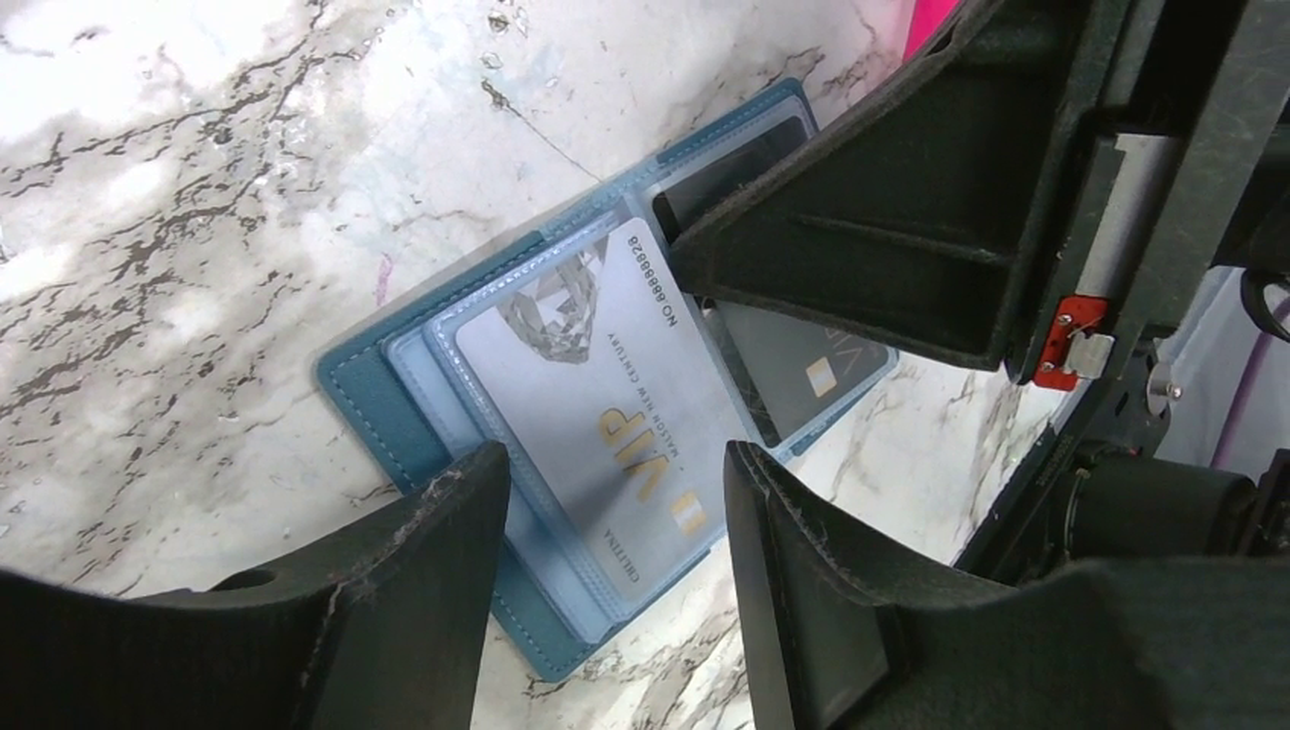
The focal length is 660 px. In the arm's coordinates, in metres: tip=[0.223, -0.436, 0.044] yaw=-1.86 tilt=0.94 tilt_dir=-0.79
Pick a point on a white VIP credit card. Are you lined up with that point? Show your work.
White VIP credit card: pixel (589, 356)
Going straight down, the gripper lands at: (577, 441)
Error right in the picture ≈ 0.003 m
Error up in the picture ≈ 0.022 m
Picture right, in the arm's axes = (cos(yaw), sin(yaw)) = (cos(-1.86), sin(-1.86)) = (-0.285, -0.958)
Picture up, in the arm's axes = (-sin(yaw), cos(yaw)) = (0.958, -0.285)
Move = error right · picture right + error up · picture up = 0.003 · (-0.285, -0.958) + 0.022 · (0.958, -0.285) = (0.020, -0.009) m
Target = tip + move = (0.223, -0.436) + (0.020, -0.009) = (0.243, -0.445) m
Distance to move = √(0.020² + (-0.009)²) = 0.022 m
Lined up (within 0.02 m)? 0.022 ≥ 0.02, so no
